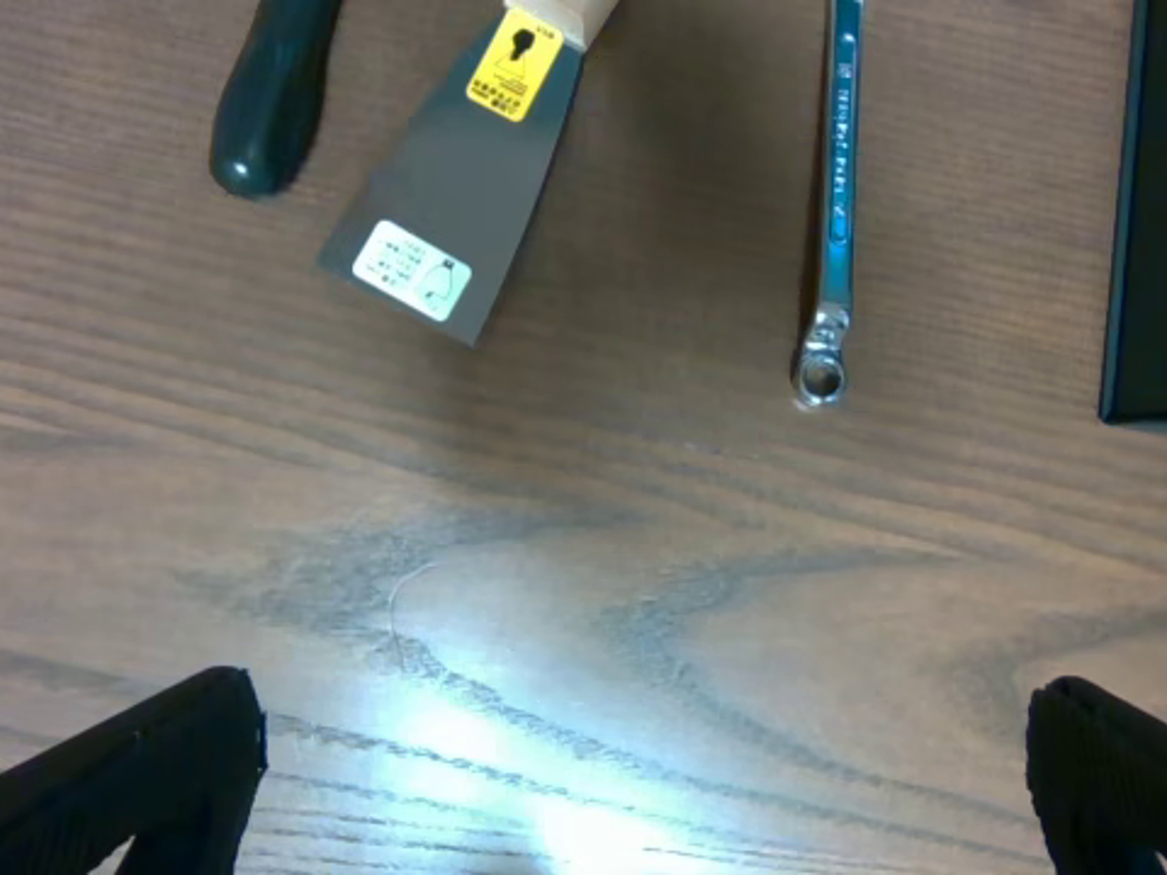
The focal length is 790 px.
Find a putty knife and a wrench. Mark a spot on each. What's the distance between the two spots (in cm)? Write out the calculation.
Putty knife: pixel (429, 234), depth ≈ 22.6 cm
Wrench: pixel (822, 373), depth ≈ 24.1 cm
Gap across the image ≈ 12.2 cm
Depth gap = 24.1 - 22.6 = 1.5 cm
Distance = sqrt(gap across the image^2 + depth gap^2) = sqrt(12.2^2 + 1.5^2) = 12.3 cm
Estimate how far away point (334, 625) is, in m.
0.227
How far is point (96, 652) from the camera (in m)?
0.220
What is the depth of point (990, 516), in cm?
25.0
